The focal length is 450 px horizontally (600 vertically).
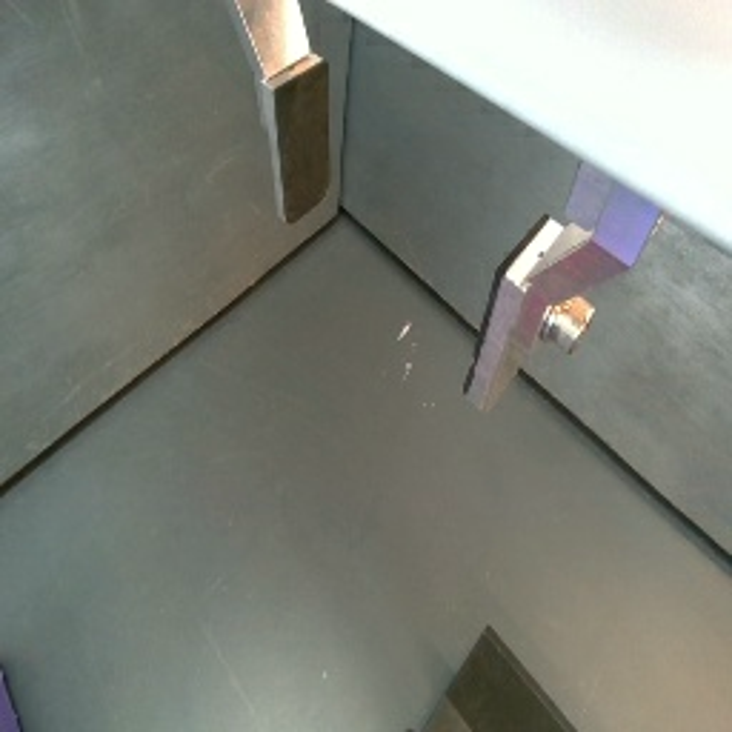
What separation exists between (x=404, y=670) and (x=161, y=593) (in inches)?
6.00

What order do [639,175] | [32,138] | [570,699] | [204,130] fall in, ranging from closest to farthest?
[639,175], [570,699], [32,138], [204,130]

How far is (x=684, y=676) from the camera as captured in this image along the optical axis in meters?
0.26

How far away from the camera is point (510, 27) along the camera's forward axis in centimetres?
7.0

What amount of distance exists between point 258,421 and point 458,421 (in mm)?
149

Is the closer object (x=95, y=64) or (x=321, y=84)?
(x=321, y=84)

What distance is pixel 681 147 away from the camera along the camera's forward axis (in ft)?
0.20

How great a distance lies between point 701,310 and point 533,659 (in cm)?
19.3

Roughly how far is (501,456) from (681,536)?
12.0 cm

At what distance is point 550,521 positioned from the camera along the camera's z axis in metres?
0.30

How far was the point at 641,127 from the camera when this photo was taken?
2.46 inches

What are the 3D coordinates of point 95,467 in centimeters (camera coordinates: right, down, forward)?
(-18.6, 5.2, 31.5)

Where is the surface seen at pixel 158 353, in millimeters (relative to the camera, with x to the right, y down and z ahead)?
(-156, -9, 351)

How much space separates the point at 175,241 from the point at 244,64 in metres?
0.13

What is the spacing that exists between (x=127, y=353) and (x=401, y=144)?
25.7 cm

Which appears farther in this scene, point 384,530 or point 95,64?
point 95,64

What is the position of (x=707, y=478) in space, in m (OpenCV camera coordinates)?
(0.226, 0.053, 0.286)

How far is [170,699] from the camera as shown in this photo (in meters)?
0.25

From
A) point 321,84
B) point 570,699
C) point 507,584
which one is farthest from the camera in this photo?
point 507,584

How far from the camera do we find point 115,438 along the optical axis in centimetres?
32.6

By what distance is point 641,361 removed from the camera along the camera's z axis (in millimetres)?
303

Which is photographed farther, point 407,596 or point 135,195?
point 135,195

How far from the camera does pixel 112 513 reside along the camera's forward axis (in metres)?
0.30
